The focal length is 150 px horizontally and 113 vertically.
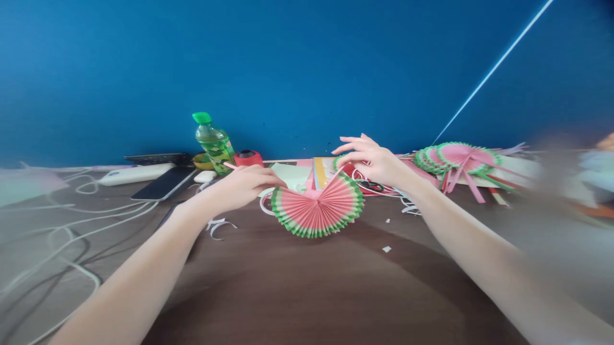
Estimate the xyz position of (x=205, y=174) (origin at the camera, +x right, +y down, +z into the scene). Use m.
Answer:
(-0.259, 0.001, 0.414)

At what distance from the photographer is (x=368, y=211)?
32.9 centimetres

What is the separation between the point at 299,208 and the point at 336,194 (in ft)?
0.222

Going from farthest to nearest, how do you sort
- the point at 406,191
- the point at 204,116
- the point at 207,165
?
the point at 207,165, the point at 204,116, the point at 406,191

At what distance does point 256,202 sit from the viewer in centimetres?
33.9

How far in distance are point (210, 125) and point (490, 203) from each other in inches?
26.47

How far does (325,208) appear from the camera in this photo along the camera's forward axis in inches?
9.73

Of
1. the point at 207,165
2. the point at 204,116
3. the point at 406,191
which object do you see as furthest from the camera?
the point at 207,165

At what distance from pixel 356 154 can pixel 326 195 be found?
0.099 m

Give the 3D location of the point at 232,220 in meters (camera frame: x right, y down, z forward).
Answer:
(-0.137, 0.123, 0.305)

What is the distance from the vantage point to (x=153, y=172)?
409mm

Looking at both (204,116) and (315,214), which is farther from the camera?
(204,116)

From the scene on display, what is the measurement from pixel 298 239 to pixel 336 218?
0.086 meters

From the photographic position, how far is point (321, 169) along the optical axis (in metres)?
0.445

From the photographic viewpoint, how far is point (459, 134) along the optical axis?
0.442 metres

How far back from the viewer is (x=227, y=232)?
11.05 inches

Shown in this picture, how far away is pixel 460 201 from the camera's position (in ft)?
1.225

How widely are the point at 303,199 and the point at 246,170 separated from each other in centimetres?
10.8

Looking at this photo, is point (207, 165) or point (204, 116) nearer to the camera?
point (204, 116)

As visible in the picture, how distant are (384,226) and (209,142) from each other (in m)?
0.430

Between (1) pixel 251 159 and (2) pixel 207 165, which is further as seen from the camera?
(2) pixel 207 165

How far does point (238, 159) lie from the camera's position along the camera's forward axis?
1.233ft

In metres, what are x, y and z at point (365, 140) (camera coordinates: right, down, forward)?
(0.106, -0.074, 0.252)
